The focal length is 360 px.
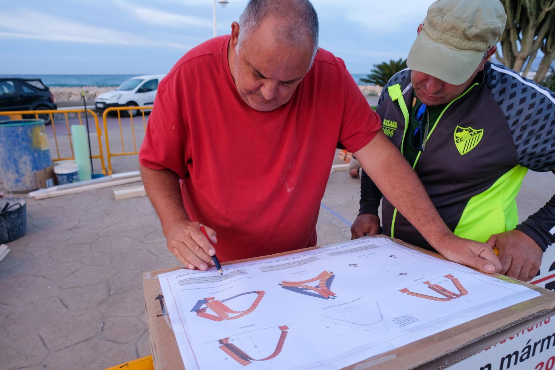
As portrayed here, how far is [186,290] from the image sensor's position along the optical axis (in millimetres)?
934

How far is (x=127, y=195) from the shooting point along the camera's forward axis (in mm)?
5035

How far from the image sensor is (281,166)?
4.13 ft

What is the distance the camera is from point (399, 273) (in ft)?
3.51

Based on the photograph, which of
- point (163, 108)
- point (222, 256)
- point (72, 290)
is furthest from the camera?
point (72, 290)

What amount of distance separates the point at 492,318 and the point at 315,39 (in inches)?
34.0

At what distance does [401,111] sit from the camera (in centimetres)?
158

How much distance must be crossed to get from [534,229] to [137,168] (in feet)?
21.7

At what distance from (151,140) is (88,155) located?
207 inches

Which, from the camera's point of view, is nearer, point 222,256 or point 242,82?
point 242,82

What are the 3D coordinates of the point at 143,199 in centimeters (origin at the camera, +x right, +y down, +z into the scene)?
(-190, 20, 503)

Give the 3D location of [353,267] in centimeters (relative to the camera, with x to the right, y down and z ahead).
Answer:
(24, 26, 111)

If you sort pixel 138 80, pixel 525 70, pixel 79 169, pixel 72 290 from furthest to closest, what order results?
1. pixel 138 80
2. pixel 525 70
3. pixel 79 169
4. pixel 72 290

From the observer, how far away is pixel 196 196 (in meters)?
1.35

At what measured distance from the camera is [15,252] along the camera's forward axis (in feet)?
11.6

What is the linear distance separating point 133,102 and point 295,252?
13577mm

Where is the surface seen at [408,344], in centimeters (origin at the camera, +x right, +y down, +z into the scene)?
(27, 33, 74)

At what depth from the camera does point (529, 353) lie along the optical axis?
0.90 m

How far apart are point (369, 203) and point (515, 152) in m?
0.64

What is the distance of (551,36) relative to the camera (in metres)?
8.90

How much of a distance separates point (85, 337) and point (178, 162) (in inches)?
74.9

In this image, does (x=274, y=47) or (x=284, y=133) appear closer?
(x=274, y=47)

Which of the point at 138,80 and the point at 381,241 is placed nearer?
the point at 381,241
